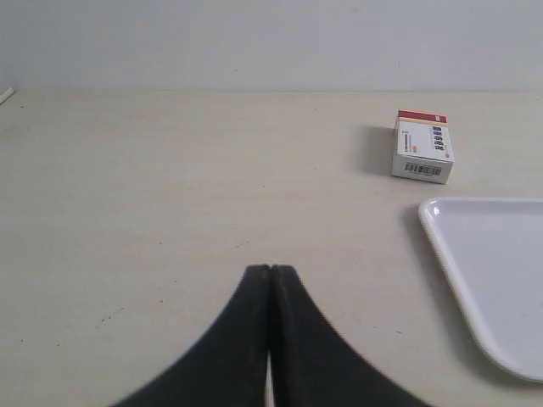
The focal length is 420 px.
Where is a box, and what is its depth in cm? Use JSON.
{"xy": [422, 146], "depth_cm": 47.0}
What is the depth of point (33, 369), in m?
0.285
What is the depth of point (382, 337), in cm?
30.7
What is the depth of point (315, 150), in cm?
52.3
